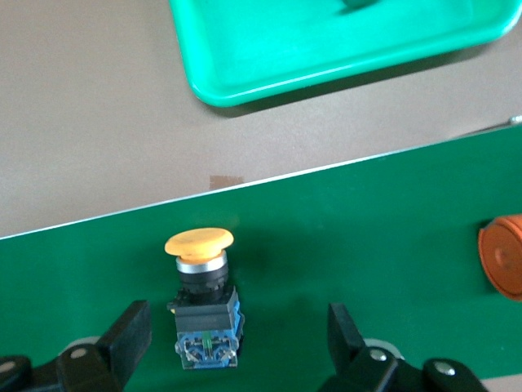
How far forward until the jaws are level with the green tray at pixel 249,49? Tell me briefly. 12.1 centimeters or so.
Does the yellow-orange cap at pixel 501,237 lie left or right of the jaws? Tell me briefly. Right!
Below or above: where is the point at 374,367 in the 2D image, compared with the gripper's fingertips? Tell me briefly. In the 2D image, the point at 374,367 is below the gripper's fingertips.
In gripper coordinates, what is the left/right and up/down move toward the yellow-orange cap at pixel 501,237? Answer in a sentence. To line the gripper up with the yellow-orange cap at pixel 501,237 in its own frame, it should move 14.3 centimeters right and 3.6 centimeters up.
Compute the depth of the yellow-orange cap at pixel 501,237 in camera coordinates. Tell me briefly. Roughly 17.3 centimeters.
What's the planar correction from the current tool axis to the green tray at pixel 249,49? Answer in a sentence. 0.0 centimeters right and 17.1 centimeters up should do it.
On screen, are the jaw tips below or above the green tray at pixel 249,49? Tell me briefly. In the 2D image, the jaw tips are below the green tray at pixel 249,49.
